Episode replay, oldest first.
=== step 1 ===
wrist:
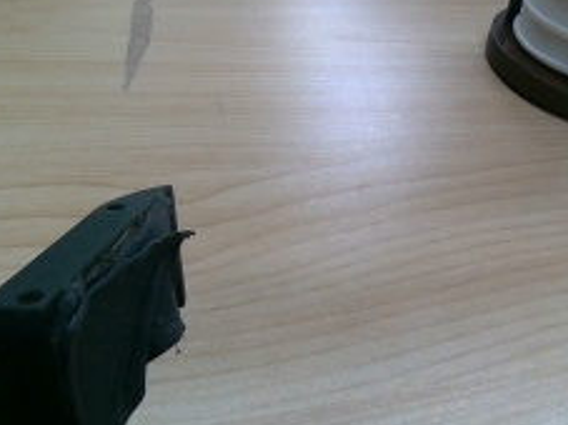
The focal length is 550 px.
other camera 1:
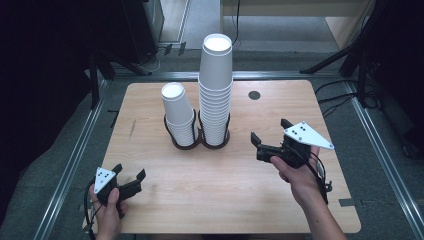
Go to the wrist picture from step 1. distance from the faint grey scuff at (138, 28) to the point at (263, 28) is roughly 6 centimetres
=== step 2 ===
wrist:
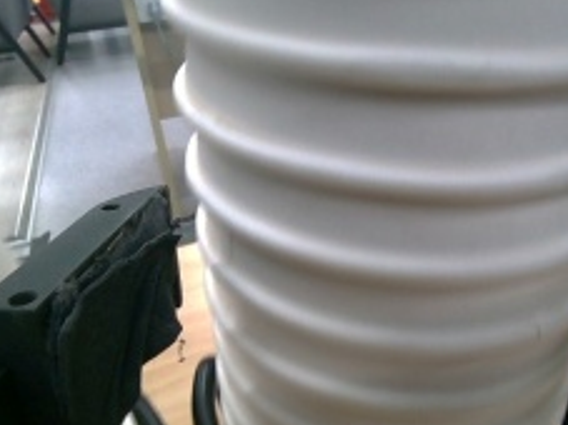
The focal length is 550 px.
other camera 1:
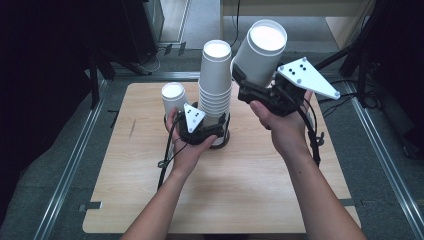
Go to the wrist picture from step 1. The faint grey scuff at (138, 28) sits 26 centimetres from the camera.
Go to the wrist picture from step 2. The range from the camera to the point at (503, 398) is 9 centimetres.
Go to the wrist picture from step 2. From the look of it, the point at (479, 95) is 6 centimetres from the camera.
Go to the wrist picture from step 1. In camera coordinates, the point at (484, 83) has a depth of 24 centimetres.
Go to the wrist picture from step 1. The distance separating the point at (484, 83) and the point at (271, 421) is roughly 18 centimetres.
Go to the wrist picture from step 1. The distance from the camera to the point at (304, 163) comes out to 19 centimetres.
